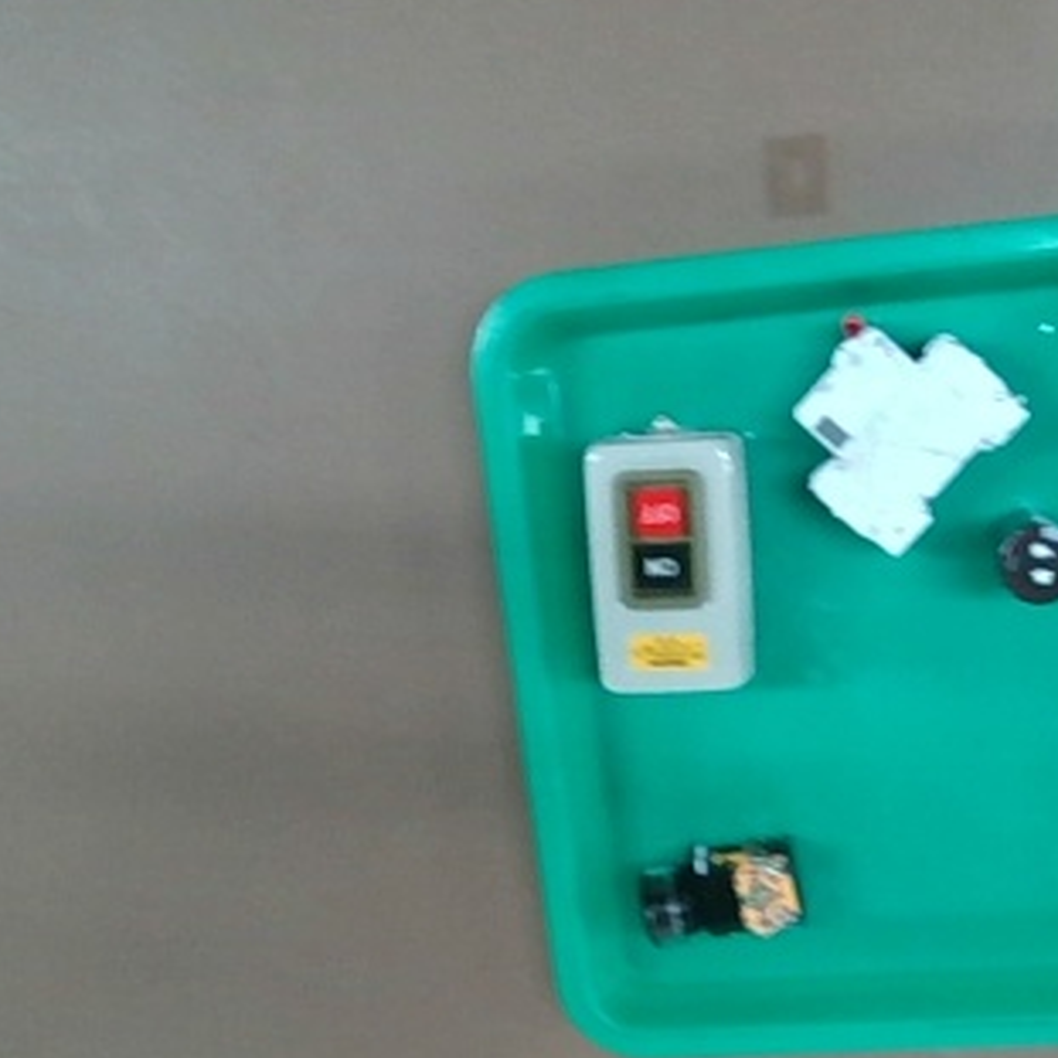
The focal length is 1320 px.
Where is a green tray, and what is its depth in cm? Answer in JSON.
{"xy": [961, 750], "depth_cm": 55.7}
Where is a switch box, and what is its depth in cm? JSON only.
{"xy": [665, 488], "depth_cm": 49.6}
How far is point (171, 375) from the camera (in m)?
0.56
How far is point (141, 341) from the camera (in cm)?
56.0
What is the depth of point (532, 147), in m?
0.52
